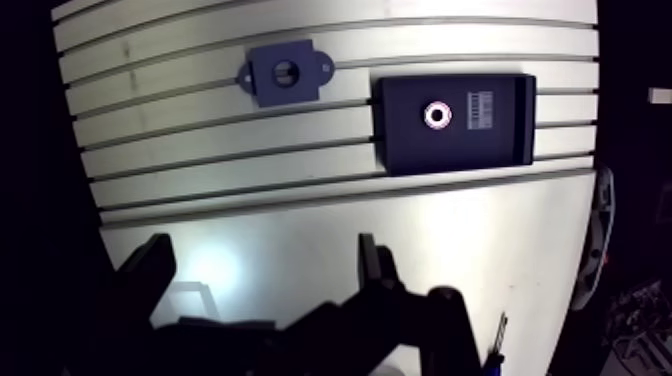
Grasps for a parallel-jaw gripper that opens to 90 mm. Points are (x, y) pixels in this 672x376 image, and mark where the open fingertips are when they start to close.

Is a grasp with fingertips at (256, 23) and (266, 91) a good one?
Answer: No

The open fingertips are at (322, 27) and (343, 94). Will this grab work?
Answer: No

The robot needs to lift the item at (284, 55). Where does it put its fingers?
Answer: [[280, 38], [290, 108]]

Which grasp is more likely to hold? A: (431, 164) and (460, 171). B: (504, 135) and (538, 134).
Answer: B

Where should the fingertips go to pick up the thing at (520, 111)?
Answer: [[456, 65], [457, 88]]

